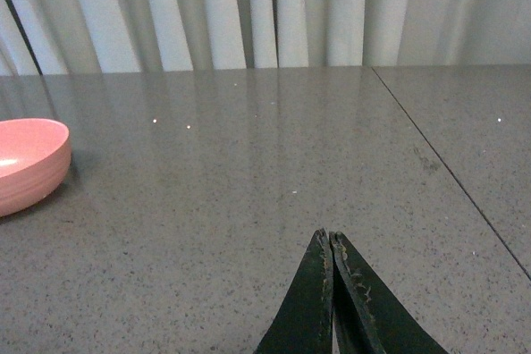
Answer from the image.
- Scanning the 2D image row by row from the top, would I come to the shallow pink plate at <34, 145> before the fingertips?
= yes
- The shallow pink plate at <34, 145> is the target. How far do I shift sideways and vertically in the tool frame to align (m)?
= left 0.282; down 0.109
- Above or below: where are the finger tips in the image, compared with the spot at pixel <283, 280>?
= above
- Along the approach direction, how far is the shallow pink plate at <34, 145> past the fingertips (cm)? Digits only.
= 26.2
